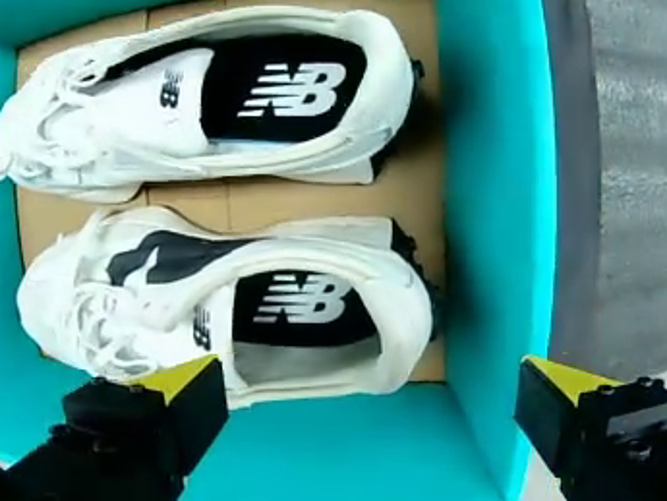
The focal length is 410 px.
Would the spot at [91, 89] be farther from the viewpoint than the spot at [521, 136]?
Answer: Yes.
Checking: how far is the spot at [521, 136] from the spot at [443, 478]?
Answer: 16.8cm.
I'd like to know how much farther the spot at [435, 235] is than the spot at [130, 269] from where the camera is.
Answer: 6.1cm.
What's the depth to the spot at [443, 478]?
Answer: 18.2cm.
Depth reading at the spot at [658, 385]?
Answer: 6.6cm.
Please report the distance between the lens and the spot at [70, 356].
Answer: 21.6cm.
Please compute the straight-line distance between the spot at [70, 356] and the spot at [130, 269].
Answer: 8.2cm.
